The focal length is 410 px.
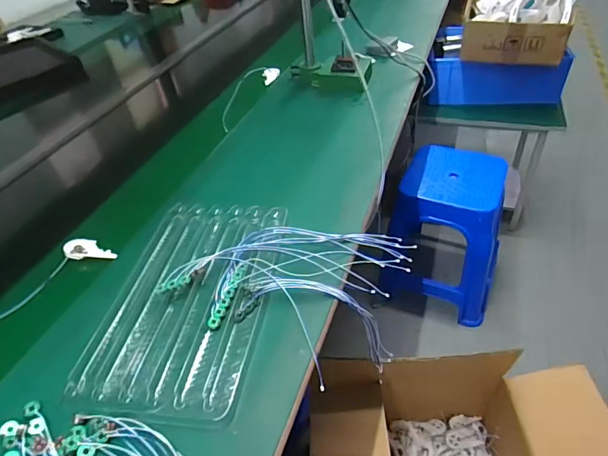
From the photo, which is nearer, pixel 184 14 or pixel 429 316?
pixel 429 316

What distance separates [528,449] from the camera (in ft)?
2.857

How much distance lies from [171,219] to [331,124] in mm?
432

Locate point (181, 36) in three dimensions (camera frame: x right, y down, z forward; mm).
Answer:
(-563, -883, 1947)

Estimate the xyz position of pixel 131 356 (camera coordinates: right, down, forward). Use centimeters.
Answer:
(-23.1, 17.2, 57.0)

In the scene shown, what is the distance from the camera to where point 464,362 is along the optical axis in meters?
0.974

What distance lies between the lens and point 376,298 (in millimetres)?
1464

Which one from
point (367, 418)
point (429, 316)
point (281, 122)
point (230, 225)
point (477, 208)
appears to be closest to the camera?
point (230, 225)

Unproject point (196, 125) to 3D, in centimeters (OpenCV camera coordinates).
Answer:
(-26.2, -25.1, 103.0)

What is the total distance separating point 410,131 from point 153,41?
1.297 metres

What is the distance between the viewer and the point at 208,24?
1991 millimetres

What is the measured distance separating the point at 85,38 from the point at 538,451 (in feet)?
6.490

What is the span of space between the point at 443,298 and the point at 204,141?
935 millimetres

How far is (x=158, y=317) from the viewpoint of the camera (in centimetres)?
61.0

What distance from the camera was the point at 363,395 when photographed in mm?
922

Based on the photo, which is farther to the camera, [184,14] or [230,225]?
[184,14]

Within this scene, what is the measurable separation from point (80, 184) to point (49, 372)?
1624mm

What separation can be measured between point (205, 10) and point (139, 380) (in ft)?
6.168

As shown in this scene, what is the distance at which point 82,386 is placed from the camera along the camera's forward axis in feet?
1.762

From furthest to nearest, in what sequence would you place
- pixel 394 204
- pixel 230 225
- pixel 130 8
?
pixel 130 8 > pixel 394 204 > pixel 230 225

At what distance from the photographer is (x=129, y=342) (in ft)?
1.921

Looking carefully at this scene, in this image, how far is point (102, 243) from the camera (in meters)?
0.754

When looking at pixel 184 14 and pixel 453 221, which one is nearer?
pixel 453 221
